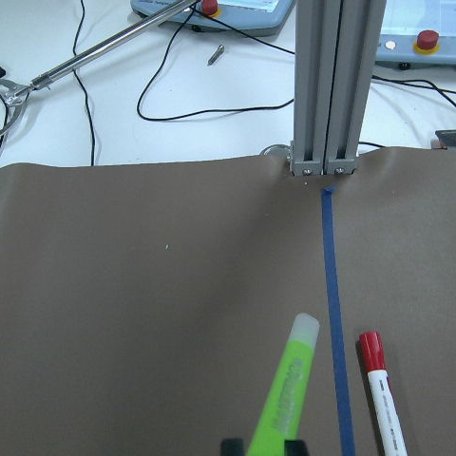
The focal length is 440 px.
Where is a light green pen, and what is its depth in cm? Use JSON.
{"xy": [280, 415], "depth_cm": 19.5}
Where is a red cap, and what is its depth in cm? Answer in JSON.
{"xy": [371, 347], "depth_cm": 36.0}
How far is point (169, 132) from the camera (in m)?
0.681
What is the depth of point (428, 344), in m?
0.366
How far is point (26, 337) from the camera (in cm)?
41.3
